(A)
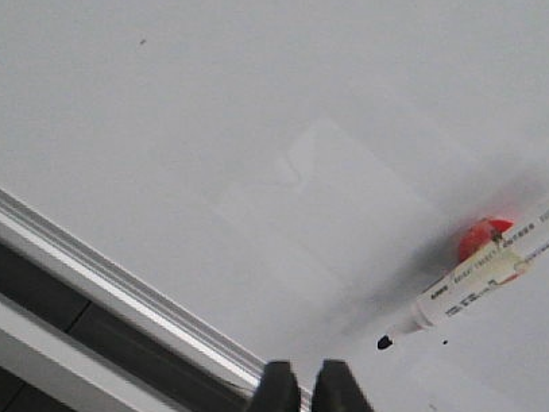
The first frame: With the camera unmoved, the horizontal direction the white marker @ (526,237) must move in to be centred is left.
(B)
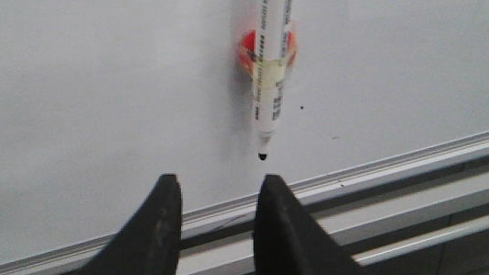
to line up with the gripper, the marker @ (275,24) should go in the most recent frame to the left.
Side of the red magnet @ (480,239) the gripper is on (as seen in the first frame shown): left
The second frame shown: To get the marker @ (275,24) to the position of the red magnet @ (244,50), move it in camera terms 0.5 inches left, 0.4 inches down and 0.9 inches forward.
